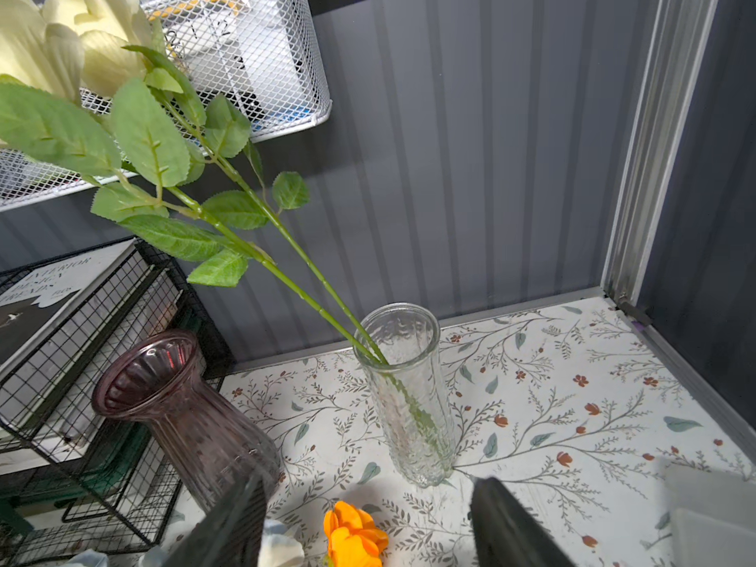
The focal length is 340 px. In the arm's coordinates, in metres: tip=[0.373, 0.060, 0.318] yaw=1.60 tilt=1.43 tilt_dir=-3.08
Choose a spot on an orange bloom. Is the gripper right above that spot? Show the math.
Orange bloom: pixel (354, 541)
Going straight down, the gripper lands: below the picture
Gap right in the picture: about -0.076 m
Gap up in the picture: about 0.092 m
Picture right, in the arm's axes = (cos(yaw), sin(yaw)) = (cos(1.60), sin(1.60)) = (-0.029, 1.000)
Picture up, in the arm's axes = (-sin(yaw), cos(yaw)) = (-1.000, -0.029)
Move = gap right * picture right + gap up * picture up = -0.076 * (-0.029, 1.000) + 0.092 * (-1.000, -0.029) = (-0.090, -0.079) m
Goal = tip + move = (0.373, 0.060) + (-0.090, -0.079) = (0.283, -0.019) m
Distance to move = sqrt((-0.090)^2 + (-0.079)^2) = 0.120 m
Lined up (within 0.02 m)? 0.120 >= 0.02, so no
